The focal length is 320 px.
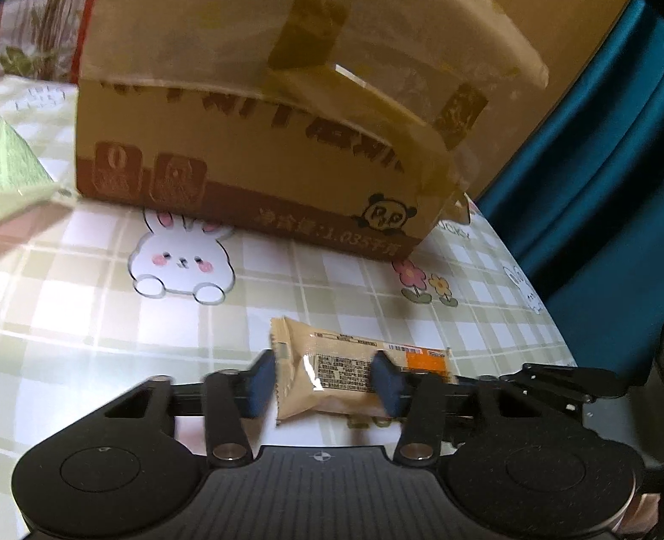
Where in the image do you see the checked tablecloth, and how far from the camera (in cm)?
[96,314], 13.3 cm

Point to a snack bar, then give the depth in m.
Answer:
[330, 370], 0.145 m

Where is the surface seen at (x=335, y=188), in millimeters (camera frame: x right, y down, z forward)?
(2, -52, 198)

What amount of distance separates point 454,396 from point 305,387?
72 millimetres

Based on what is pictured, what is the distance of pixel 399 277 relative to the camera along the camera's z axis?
27.6 centimetres

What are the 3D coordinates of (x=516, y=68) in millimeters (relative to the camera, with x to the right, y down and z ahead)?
(111, -122, 137)

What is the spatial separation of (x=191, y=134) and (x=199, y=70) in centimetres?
4.1

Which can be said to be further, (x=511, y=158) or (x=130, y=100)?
(x=511, y=158)

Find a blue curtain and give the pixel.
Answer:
(606, 165)

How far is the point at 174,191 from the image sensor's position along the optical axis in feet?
0.60

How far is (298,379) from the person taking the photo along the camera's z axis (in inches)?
5.47

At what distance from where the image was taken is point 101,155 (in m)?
0.15

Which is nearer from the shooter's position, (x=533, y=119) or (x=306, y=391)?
(x=306, y=391)

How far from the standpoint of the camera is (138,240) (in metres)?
0.17

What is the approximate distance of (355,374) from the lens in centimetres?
14.9

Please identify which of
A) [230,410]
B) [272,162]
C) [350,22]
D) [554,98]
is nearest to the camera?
[230,410]

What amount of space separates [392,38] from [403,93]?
33mm

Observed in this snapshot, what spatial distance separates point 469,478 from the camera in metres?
0.05

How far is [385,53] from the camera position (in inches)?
5.39

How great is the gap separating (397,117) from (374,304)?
0.444 feet
